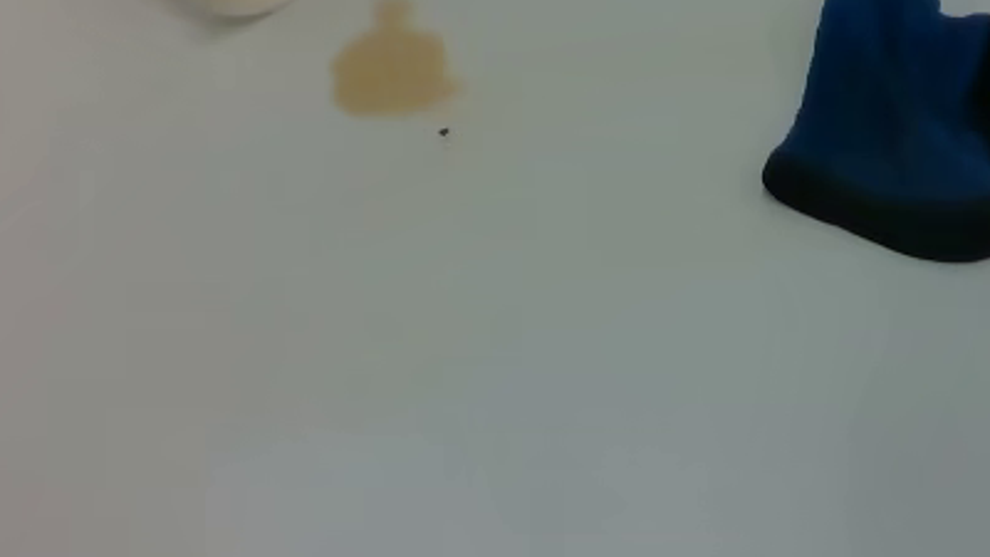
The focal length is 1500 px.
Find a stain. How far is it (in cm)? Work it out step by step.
Pixel: (392, 73)
Endpoints: (335, 76), (438, 40)
Size in the image = sqrt((438 - 335)**2 + (76 - 40)**2) = 109 px
Real size ~ 4.5 cm
Distance from the camera = focal length * real size / size in the image = 1500 * 4.5 / 109 = 61.9 cm
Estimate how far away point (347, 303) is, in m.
0.560
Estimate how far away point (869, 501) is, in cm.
51.1
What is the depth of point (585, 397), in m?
0.536
